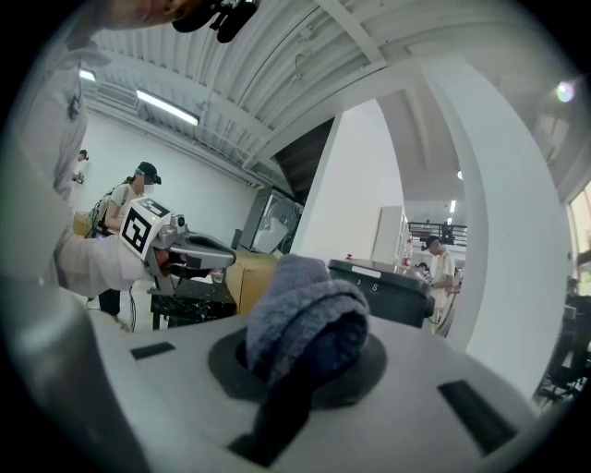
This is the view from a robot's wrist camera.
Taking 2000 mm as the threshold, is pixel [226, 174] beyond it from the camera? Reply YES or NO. YES
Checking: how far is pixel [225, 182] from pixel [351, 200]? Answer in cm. They're about 278.0 cm apart.
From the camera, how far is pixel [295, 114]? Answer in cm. That's 121.4 cm.
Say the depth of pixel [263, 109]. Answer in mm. Close to 1442 mm.
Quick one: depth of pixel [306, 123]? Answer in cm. Its depth is about 129.3 cm.
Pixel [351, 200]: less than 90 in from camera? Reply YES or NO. YES
